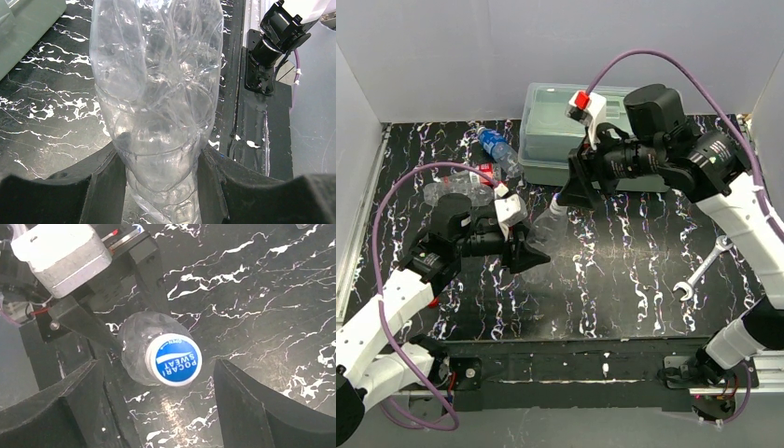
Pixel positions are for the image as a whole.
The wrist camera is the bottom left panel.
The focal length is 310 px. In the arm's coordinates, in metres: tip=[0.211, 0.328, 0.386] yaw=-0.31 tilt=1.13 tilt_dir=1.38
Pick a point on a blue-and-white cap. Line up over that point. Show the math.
Blue-and-white cap: pixel (173, 359)
Where the gripper would land: (168, 368)
Offset right in the picture ≈ 0.003 m
Offset up in the picture ≈ 0.005 m
Picture right, in the arm's axes = (cos(yaw), sin(yaw)) = (cos(-0.31), sin(-0.31)) = (0.952, -0.305)
Picture up, in the arm's axes = (-sin(yaw), cos(yaw)) = (0.305, 0.952)
Move = offset right · picture right + offset up · picture up = 0.003 · (0.952, -0.305) + 0.005 · (0.305, 0.952) = (0.004, 0.004) m
Goal = tip + move = (0.211, 0.328) + (0.004, 0.004) = (0.215, 0.332) m
Distance to move = √(0.004² + 0.004²) = 0.006 m
Lined up already (within 0.02 m)? 0.006 < 0.02, so yes
